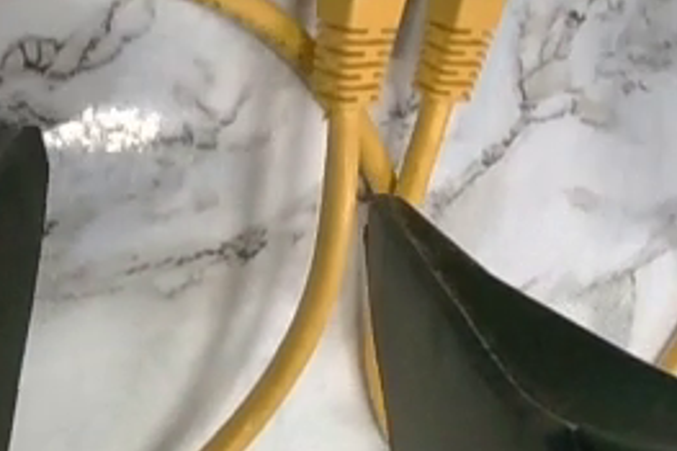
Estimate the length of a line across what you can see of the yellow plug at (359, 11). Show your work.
Actual size: about 1.4 cm
Edges: (318, 0), (400, 22)
Size in the image = sqrt((400 - 318)^2 + (22 - 0)^2) = 85 px
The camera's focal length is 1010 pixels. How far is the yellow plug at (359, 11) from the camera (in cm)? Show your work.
Depth = focal length * actual size / size in the image = 1010 * 1.4 / 85 = 16.6 cm
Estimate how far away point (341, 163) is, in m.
0.175
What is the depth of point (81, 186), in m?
0.162
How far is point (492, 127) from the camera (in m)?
0.228
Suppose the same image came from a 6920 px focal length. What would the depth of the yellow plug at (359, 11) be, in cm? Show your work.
Depth = focal length * actual size / size in the image = 6920 * 1.4 / 85 = 114.0 cm
